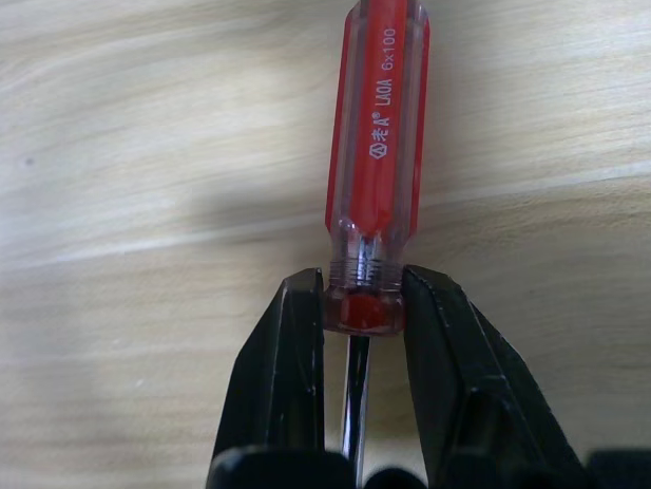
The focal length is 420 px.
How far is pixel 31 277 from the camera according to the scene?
0.130 m

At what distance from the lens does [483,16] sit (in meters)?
0.118

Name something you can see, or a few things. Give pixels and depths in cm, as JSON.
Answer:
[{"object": "slim red-handled screwdriver", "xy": [379, 129], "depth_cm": 9.5}]

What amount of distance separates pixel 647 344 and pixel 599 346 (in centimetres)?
1.1

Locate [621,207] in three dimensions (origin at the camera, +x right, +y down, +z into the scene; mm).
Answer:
(76, -10, 105)

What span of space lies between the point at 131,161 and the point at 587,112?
5.27 inches

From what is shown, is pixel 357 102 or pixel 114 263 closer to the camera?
pixel 357 102

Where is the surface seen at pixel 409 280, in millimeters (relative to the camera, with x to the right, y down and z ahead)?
(19, 8, 95)

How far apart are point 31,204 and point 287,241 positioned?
8.7 centimetres

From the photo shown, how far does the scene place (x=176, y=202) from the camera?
12.7 centimetres

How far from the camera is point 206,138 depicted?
128 mm

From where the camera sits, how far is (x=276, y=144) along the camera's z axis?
125 millimetres

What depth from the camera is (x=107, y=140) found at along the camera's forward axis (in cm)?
13.4

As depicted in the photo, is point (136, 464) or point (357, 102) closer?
point (357, 102)

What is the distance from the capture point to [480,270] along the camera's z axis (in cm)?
10.8

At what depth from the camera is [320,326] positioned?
78mm

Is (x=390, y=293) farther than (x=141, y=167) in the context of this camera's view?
No

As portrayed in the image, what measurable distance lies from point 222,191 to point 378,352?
0.213 ft
